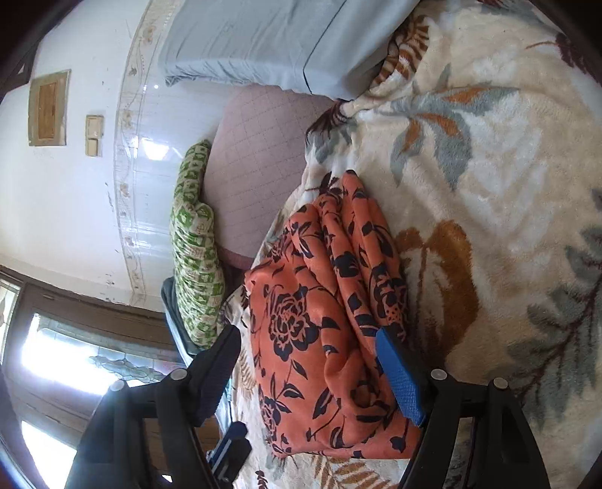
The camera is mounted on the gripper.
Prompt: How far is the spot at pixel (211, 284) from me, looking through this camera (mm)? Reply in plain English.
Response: In camera coordinates, the spot at pixel (211, 284) has a depth of 584 millimetres.

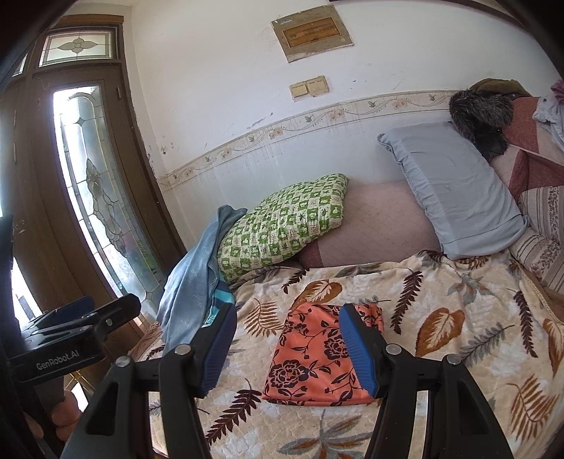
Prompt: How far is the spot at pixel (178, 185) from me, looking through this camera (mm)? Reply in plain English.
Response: In camera coordinates, the spot at pixel (178, 185) has a depth of 1243 millimetres.

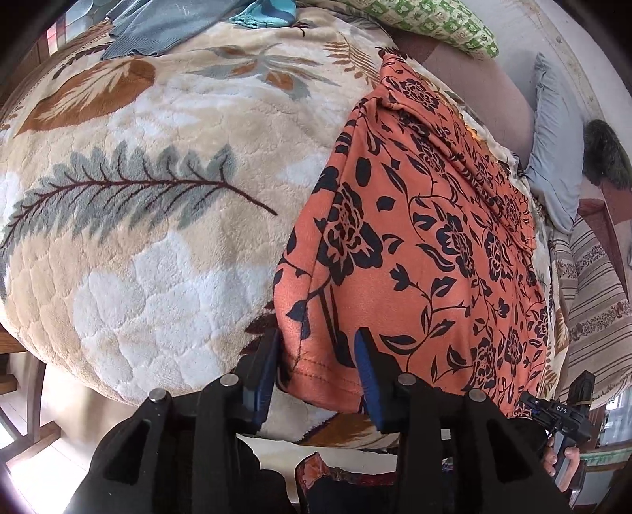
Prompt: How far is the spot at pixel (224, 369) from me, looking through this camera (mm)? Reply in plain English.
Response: In camera coordinates, the spot at pixel (224, 369) has a depth of 118 millimetres.

